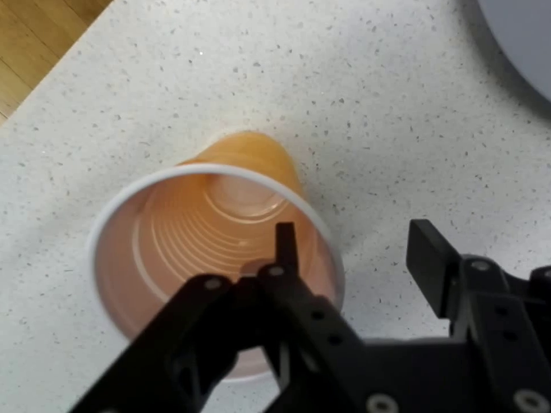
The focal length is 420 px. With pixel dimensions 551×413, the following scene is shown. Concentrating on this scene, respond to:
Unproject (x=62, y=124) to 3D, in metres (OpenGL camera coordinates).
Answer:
(-0.127, 0.049, -0.250)

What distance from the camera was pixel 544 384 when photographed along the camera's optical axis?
0.073 metres

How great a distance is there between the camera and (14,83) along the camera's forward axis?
1.102 meters

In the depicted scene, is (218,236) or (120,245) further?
(218,236)

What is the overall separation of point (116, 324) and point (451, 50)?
21.2 centimetres

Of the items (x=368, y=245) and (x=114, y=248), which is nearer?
(x=114, y=248)

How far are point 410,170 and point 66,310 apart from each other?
10.15 inches

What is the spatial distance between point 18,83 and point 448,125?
1.191m

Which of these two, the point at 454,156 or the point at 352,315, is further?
the point at 352,315

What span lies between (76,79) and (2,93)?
1.092 meters

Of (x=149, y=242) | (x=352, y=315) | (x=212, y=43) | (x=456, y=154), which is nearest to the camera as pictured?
(x=149, y=242)

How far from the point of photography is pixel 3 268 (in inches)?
11.54

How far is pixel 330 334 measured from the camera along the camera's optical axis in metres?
0.088

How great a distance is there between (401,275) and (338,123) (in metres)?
0.114

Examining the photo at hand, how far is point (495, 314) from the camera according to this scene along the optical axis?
0.304 ft

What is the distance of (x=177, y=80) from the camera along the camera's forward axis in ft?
0.777

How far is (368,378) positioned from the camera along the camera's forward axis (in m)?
0.075

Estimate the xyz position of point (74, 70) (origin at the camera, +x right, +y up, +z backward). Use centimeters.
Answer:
(-11.4, 7.7, -23.7)

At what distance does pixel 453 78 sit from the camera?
0.231 metres

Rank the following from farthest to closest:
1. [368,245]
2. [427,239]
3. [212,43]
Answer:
1. [368,245]
2. [212,43]
3. [427,239]

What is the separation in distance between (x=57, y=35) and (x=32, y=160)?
0.969 meters

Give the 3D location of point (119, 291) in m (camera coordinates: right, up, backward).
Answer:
(-0.061, -0.033, -0.164)

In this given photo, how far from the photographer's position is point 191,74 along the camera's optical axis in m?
0.235
